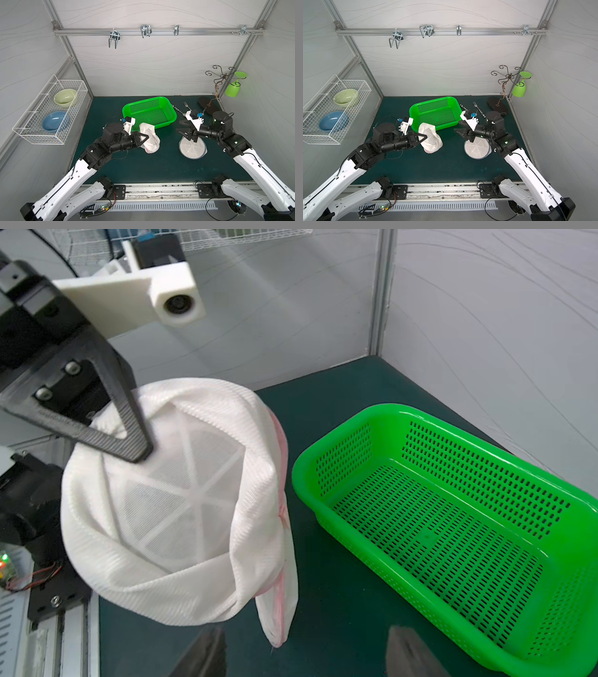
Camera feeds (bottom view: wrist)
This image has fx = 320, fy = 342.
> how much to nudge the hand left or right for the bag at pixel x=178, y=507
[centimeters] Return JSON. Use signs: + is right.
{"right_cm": -6.8}
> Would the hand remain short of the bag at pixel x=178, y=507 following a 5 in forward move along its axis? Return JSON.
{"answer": false}
